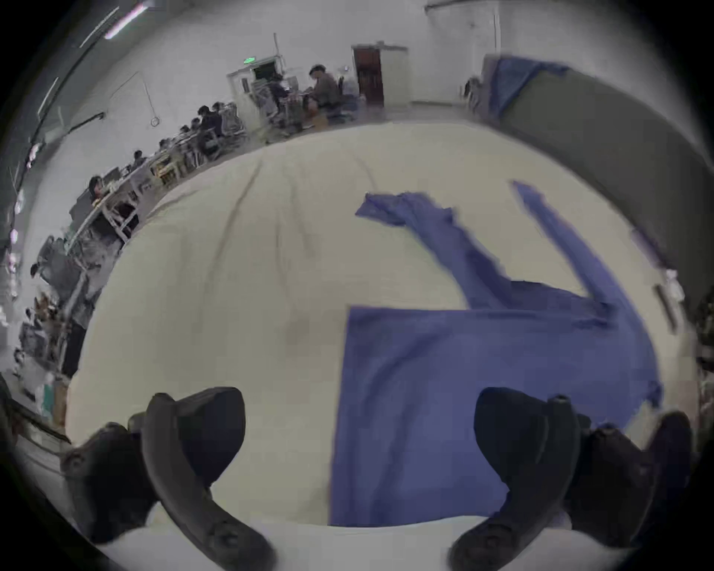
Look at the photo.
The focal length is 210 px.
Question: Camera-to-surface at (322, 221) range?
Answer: 33 cm.

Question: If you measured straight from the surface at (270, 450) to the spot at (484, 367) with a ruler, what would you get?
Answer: 23 cm.

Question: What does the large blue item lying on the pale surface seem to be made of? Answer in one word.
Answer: Fabric

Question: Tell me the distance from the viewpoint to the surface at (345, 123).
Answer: 279 cm.

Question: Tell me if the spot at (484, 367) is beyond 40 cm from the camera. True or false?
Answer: False.

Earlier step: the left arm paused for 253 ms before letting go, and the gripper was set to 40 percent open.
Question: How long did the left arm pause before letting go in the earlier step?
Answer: The left arm paused for 253 ms.

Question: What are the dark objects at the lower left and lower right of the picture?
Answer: Black gripper jaws

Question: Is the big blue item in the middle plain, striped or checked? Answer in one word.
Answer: Plain

